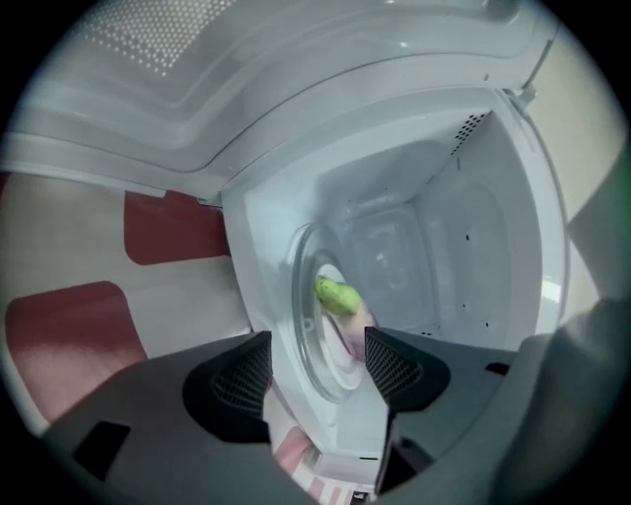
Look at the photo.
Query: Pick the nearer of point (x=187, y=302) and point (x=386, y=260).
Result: Point (x=187, y=302).
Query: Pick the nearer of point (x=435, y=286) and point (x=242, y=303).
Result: Point (x=242, y=303).
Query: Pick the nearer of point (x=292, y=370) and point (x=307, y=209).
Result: Point (x=292, y=370).
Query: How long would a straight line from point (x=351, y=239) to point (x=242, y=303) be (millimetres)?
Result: 270 mm.
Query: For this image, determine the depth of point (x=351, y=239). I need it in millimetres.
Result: 335 mm.
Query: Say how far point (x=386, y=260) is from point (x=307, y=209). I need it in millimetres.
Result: 222 mm.
